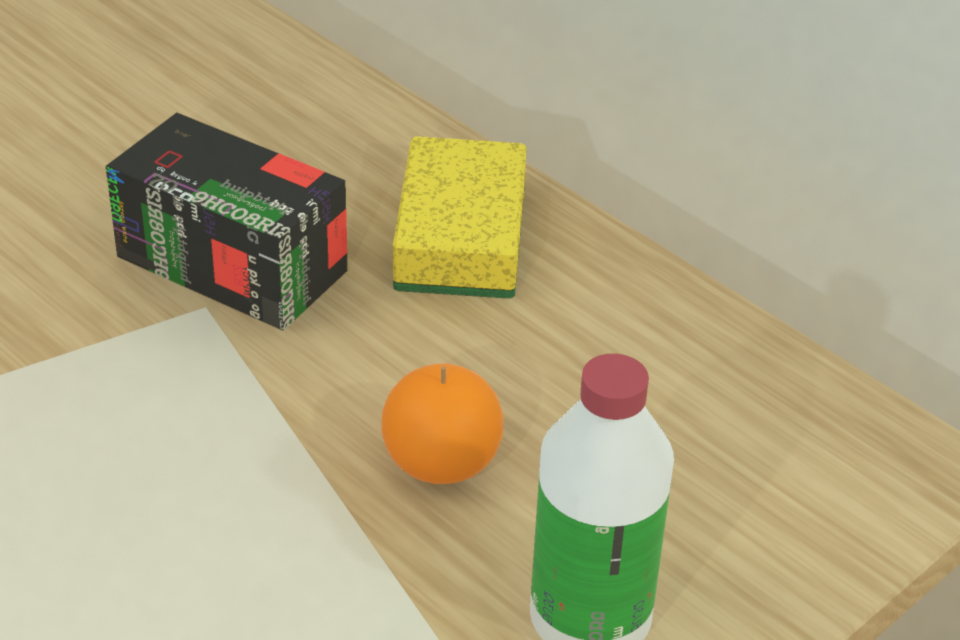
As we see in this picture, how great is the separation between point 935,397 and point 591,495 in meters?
0.437

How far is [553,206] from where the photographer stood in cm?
118.9

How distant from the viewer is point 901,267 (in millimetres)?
1169

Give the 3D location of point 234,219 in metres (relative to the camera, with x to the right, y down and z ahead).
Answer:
(-0.140, -0.057, 1.055)

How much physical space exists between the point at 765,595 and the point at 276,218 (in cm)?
34.7

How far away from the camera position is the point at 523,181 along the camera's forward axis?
1.151 metres

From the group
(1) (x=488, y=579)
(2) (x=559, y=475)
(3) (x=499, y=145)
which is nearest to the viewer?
(2) (x=559, y=475)

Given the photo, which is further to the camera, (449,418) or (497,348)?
(497,348)

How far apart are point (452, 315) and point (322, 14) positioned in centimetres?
49.5

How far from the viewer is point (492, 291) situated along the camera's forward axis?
1.114 metres

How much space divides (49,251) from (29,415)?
147mm

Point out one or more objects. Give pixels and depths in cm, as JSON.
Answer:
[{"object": "box", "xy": [229, 219], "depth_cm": 105.7}]

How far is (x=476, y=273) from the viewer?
3.628 ft

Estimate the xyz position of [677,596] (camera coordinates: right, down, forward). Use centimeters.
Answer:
(10.1, 14.1, 94.4)

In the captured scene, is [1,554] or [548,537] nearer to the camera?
[548,537]

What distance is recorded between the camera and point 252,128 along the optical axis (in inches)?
49.00

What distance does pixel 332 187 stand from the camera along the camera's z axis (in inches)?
42.53

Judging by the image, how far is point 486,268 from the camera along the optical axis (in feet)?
3.617
